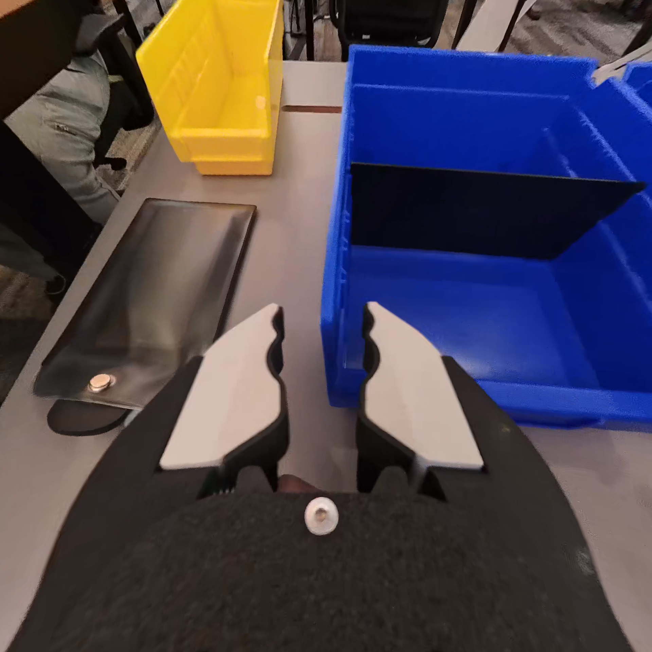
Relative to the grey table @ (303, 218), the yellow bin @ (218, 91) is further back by 88 mm.
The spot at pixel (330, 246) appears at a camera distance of 122 mm.
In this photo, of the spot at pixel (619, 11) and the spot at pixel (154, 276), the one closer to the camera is the spot at pixel (154, 276).
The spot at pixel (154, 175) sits 308 mm from the camera.
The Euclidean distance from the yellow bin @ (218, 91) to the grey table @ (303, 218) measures 254 mm.
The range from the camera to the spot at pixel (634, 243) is 184 mm.
